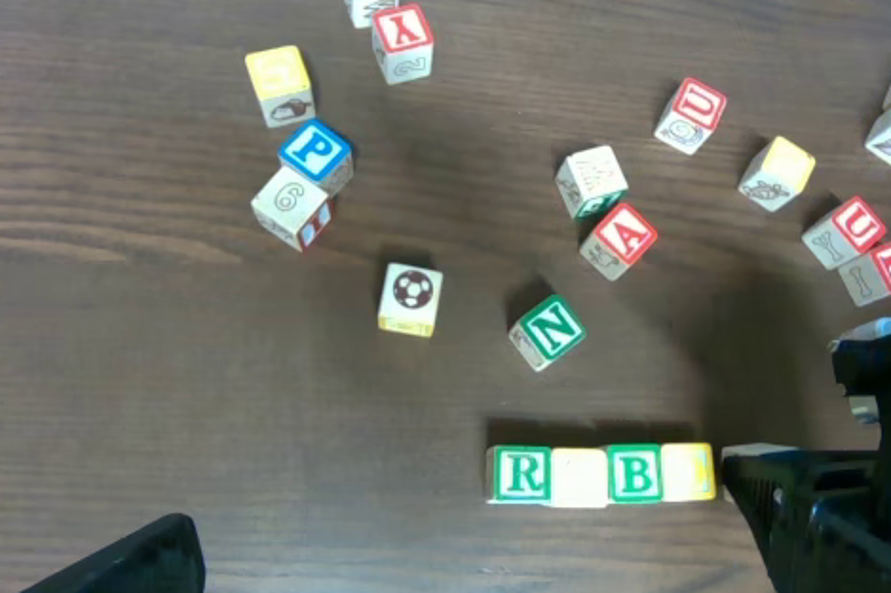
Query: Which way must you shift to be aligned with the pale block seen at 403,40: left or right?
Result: left
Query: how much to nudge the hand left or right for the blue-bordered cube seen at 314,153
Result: left by 9.9 centimetres
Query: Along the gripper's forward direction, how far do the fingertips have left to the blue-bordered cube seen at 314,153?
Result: 27.7 centimetres
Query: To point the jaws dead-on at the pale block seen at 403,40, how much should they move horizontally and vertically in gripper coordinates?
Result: left by 5.4 centimetres, up by 6.7 centimetres
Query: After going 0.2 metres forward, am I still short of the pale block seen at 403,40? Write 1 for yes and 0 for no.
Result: 1
